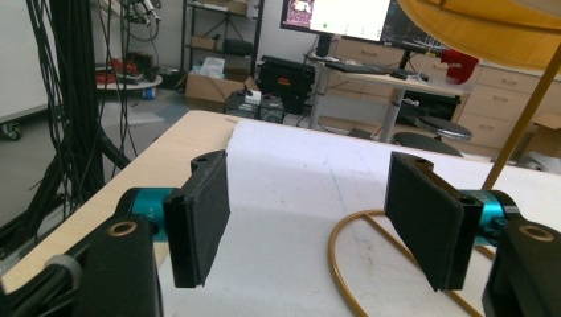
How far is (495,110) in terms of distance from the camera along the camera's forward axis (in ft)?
8.748

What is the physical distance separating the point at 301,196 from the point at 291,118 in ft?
8.323

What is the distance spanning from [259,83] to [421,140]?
1.807 m

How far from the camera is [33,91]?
1.825 metres

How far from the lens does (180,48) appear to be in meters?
2.976

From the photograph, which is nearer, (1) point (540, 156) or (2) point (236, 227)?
(2) point (236, 227)

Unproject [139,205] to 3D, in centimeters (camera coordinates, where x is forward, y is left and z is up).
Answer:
(7.6, 3.7, -1.2)

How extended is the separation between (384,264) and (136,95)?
9.303ft

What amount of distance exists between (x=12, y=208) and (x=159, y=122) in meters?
1.098

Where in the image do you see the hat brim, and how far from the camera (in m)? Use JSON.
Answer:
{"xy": [488, 31], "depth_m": 0.209}

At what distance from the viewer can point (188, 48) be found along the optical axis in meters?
2.934

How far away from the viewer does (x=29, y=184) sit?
4.386ft

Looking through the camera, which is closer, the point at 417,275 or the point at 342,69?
the point at 417,275

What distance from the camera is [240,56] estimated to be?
292.8 centimetres

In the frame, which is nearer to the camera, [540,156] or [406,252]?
[406,252]

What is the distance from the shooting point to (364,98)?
103.32 inches

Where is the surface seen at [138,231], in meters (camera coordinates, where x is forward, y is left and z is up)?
(0.063, 0.031, -0.016)

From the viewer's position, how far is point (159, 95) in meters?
2.728
